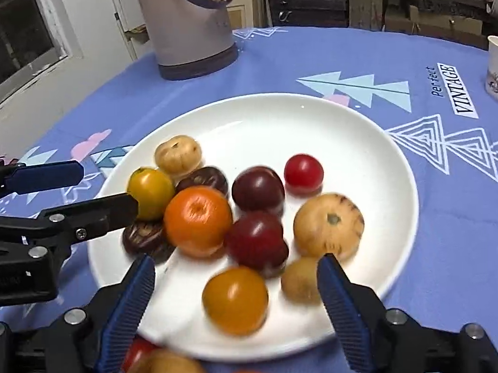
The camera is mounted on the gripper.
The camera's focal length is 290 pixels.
(1) After trading the spots of the dark red plum and the yellow-orange fruit at <151, 193>, which way would the yellow-orange fruit at <151, 193> have moved in the picture, right or left?
Solution: Right.
(2) Say someone nudges the white plate at <334, 119> straight toward the middle of the picture. Would it slide left or right?
Solution: Left.
(3) To carry something from the dark red plum over to the yellow-orange fruit at <151, 193>, which direction in the camera image does the arm travel, right or left?
Solution: Left.
